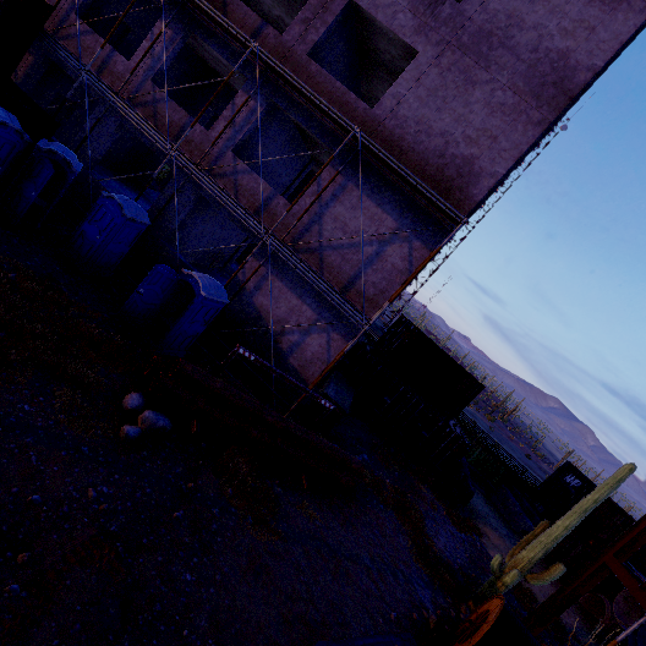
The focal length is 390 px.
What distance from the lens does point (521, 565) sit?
38.7ft

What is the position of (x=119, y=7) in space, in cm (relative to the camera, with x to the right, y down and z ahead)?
(-826, -1281, 1505)

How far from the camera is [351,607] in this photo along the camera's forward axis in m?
8.53

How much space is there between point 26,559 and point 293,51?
14511mm

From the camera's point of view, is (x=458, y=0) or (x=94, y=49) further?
(x=458, y=0)

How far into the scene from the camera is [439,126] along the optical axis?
1220cm

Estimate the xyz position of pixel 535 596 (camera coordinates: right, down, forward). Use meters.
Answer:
(8.78, 11.26, 17.05)

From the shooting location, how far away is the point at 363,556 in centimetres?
1038

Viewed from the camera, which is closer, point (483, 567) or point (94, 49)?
point (94, 49)

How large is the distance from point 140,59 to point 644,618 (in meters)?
20.9

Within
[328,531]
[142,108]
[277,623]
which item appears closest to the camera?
[277,623]

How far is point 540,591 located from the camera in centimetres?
1759

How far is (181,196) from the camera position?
13.6m

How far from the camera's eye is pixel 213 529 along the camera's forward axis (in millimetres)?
7466

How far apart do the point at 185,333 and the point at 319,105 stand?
7.99 m

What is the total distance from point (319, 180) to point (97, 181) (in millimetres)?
8318

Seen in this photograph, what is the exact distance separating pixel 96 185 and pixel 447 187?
1245 cm

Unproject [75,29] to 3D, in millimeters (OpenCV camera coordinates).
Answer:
(-9087, -10782, 13607)

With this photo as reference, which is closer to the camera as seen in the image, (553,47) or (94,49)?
(553,47)

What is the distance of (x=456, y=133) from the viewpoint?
12146mm

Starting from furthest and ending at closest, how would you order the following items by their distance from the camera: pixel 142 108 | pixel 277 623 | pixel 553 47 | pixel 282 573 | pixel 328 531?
pixel 142 108 → pixel 553 47 → pixel 328 531 → pixel 282 573 → pixel 277 623

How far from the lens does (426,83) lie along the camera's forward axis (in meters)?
12.1

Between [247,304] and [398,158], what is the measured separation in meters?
6.95
